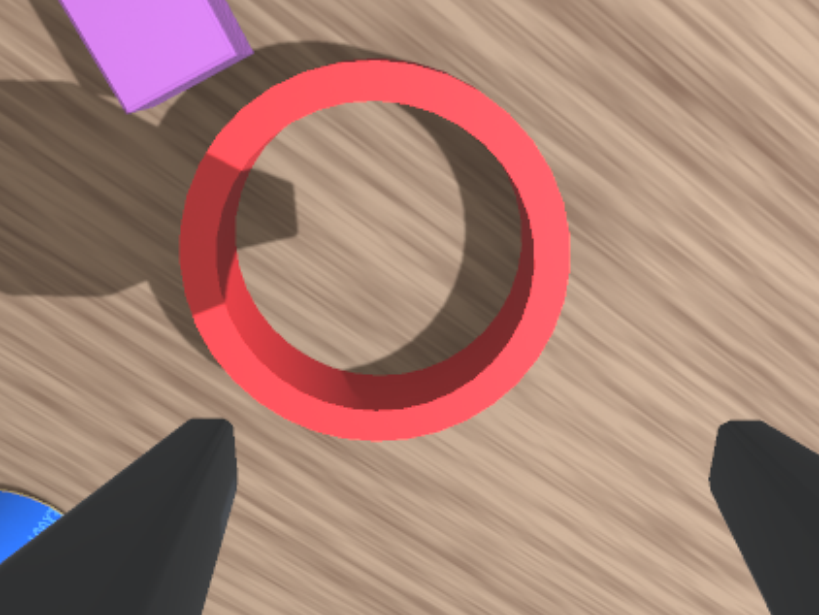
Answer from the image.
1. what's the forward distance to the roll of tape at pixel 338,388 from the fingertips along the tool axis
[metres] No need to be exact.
About 0.10 meters.
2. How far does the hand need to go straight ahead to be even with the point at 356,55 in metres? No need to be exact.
About 0.12 meters.
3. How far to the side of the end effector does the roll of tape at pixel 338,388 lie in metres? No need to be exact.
Left by 0.03 meters.
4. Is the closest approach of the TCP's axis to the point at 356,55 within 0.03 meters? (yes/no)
No.
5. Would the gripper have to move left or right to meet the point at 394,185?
Left.
